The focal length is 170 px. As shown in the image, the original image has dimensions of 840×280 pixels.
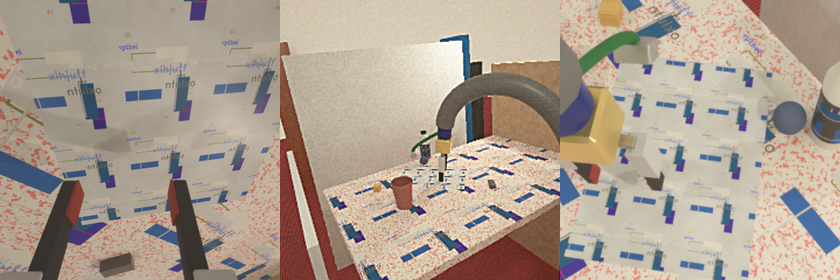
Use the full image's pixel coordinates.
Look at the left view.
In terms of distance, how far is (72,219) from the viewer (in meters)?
0.111

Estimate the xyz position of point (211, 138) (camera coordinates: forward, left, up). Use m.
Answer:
(0.159, -0.068, 0.001)

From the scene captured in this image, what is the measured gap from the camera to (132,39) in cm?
10.5

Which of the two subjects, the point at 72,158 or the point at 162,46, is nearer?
the point at 162,46

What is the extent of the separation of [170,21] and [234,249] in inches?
14.93

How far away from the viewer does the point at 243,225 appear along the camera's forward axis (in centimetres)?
26.7

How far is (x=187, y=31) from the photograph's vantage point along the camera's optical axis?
108 millimetres

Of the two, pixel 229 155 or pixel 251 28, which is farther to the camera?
pixel 229 155

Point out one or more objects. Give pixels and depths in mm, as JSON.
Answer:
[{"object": "block", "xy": [117, 265], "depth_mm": 246}]

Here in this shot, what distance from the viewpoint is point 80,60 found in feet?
0.351

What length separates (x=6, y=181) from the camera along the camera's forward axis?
0.149 metres

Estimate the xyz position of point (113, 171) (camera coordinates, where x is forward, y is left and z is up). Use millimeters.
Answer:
(162, 26, -31)

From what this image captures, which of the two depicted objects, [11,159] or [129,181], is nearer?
[11,159]

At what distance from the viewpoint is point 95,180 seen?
0.165 metres

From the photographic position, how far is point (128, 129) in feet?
0.458

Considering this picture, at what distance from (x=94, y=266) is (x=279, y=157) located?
0.975 ft

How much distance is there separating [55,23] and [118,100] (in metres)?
0.057
